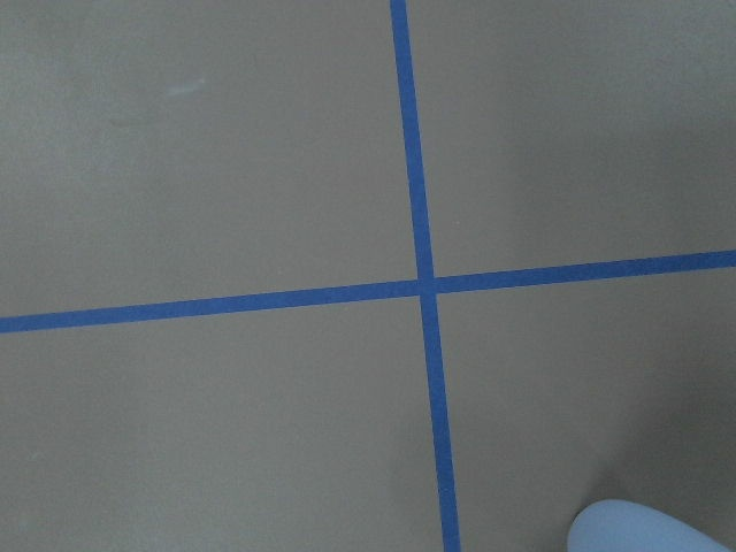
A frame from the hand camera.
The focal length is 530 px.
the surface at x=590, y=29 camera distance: 33.5 cm.
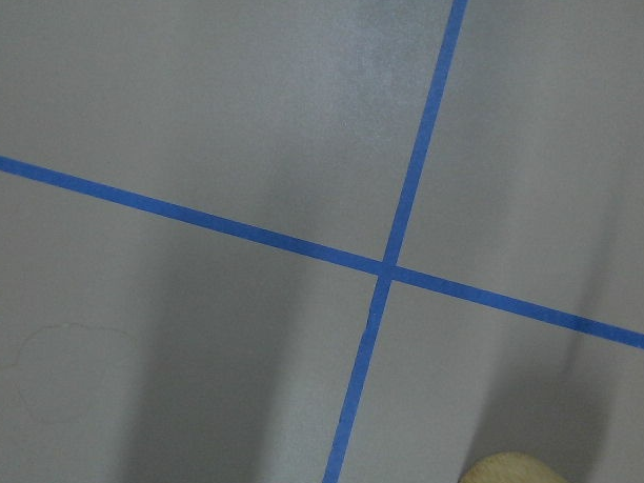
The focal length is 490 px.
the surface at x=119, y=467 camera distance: 33.0 cm.
